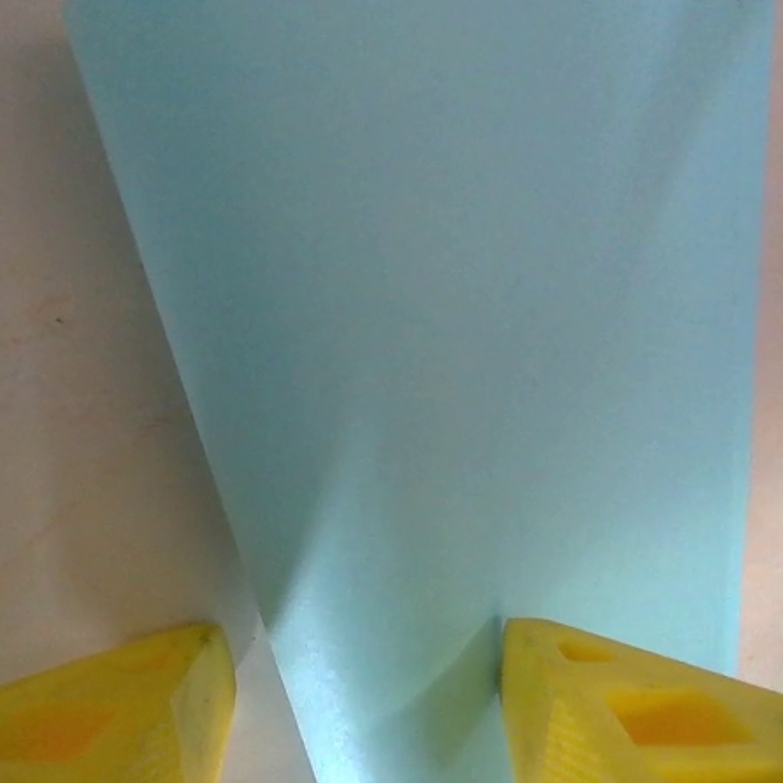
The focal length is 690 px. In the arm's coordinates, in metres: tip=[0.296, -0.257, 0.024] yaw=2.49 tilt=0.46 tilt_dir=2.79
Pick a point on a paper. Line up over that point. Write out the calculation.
Paper: pixel (488, 330)
Spot straight below the gripper: (353, 645)
Gap right in the picture ≈ 0.021 m
Gap up in the picture ≈ 0.042 m
Picture right, in the arm's axes = (cos(yaw), sin(yaw)) = (cos(2.49), sin(2.49)) = (-0.795, 0.606)
Picture up, in the arm's axes = (-sin(yaw), cos(yaw)) = (-0.606, -0.795)
Move = gap right × picture right + gap up × picture up = 0.021 × (-0.795, 0.606) + 0.042 × (-0.606, -0.795) = (-0.042, -0.021) m
Target = tip + move = (0.296, -0.257) + (-0.042, -0.021) = (0.254, -0.278) m
Length of the move = √((-0.042)² + (-0.021)²) = 0.047 m
Lined up before the move (within 0.02 m)? 0.047 ≥ 0.02, so no
